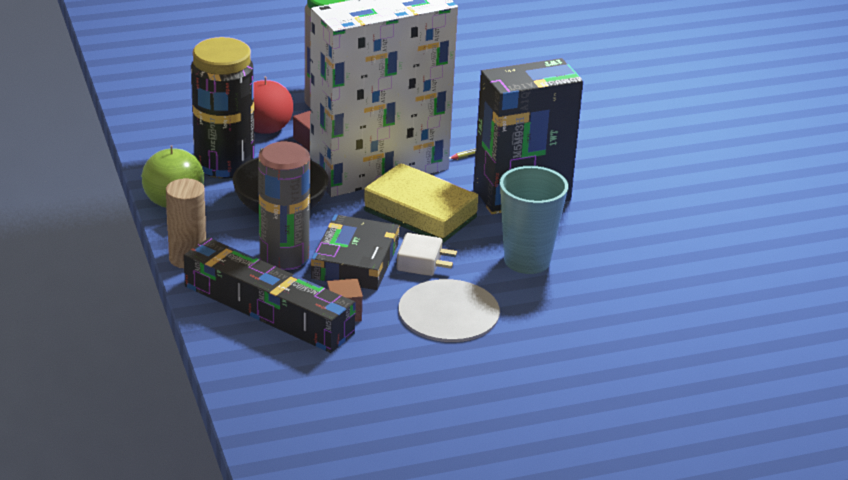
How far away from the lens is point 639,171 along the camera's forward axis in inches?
83.04

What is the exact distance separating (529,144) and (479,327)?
0.827 ft

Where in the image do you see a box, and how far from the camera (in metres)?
(270, 294), 1.807 metres

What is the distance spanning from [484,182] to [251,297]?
1.102ft

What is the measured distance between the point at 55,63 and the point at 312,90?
1.862 metres

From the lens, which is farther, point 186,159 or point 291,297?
point 186,159

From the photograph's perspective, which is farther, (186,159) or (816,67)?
(816,67)

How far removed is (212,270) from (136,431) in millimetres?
1003

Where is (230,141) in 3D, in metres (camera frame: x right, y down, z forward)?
(-0.218, -0.111, 2.027)

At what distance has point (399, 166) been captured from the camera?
203.7 centimetres

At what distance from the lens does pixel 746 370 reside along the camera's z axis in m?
1.800

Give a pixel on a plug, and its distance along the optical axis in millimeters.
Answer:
(422,255), 1906 millimeters

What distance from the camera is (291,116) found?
7.161 ft

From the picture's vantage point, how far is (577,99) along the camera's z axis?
1.974 metres

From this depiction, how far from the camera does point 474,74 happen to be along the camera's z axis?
90.15 inches

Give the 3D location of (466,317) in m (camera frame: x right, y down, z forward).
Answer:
(0.044, 0.080, 1.849)

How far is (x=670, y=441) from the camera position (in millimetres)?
1704

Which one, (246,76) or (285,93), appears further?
(285,93)

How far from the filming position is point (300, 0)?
2444 millimetres
